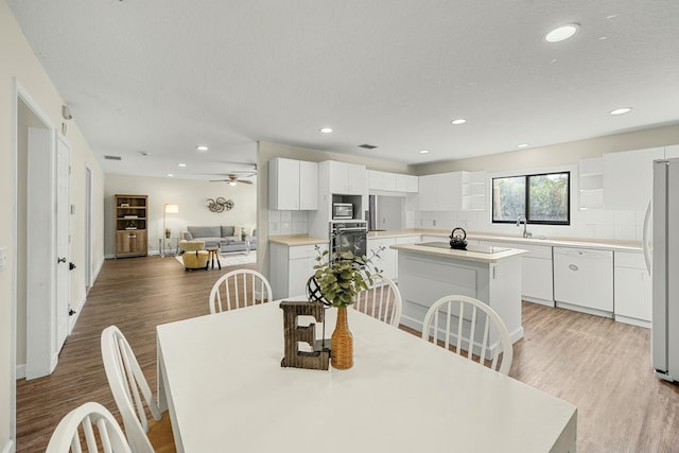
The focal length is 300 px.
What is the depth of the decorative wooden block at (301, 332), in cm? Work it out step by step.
Edge pixels: (304, 301), (304, 369)
True size ≈ 26.3 cm
Apparent size = 369 − 301 = 68 px
Distance = focal length × true size / apparent size = 300 × 26.3 / 68 = 116.0 cm
